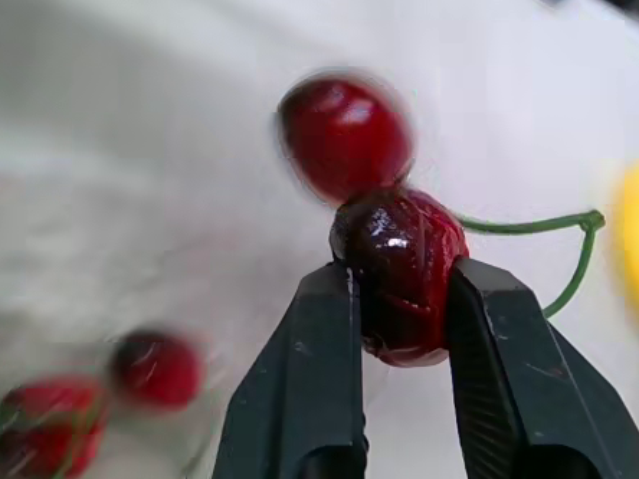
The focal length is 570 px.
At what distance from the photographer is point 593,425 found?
0.060 meters

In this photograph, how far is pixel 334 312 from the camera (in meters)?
0.076

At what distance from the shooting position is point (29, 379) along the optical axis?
0.188m

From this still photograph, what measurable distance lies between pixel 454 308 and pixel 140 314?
15.7 cm

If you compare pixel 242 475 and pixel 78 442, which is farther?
pixel 78 442

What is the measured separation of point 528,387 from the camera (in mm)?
63

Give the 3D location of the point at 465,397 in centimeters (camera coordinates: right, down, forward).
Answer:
(2.0, 2.2, 7.6)

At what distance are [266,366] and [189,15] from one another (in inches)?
10.08

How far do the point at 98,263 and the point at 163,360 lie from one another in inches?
1.82

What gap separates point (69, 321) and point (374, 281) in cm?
14.8

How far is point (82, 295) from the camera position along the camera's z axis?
8.17 inches

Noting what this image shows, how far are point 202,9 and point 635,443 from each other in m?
0.287

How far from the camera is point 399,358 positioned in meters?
0.092

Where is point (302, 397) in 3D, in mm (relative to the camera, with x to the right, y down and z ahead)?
(-2, 18, 64)

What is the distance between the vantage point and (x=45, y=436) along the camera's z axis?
179 mm

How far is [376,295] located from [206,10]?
9.75 inches

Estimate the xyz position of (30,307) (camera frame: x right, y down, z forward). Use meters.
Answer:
(-0.098, 0.023, 0.197)

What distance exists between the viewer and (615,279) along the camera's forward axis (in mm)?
427

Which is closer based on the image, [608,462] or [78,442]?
[608,462]

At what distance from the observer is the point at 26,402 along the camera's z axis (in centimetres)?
18.1
